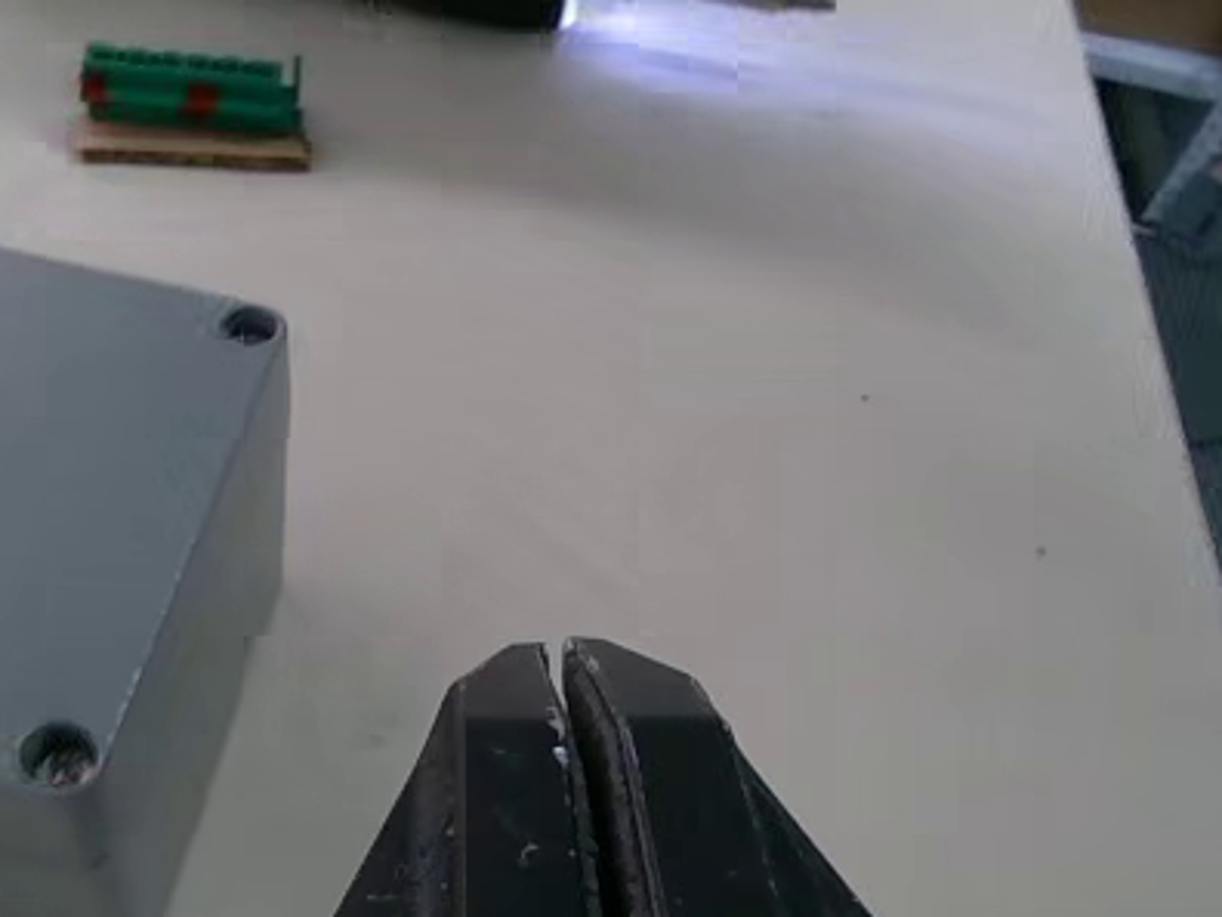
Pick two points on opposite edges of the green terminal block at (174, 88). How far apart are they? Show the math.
True span ≈ 4.7 cm
Edges: (80, 81), (299, 98)
Span in the image = sqrt((299 - 80)^2 + (98 - 81)^2) = 220 px
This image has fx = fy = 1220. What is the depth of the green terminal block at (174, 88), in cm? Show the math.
Depth = focal length * true span / span in the image = 1220 * 4.7 / 220 = 26.1 cm
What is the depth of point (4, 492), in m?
0.140
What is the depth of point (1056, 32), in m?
0.368
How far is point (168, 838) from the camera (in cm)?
16.0
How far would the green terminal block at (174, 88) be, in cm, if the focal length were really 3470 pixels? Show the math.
Depth = focal length * true span / span in the image = 3470 * 4.7 / 220 = 74.1 cm
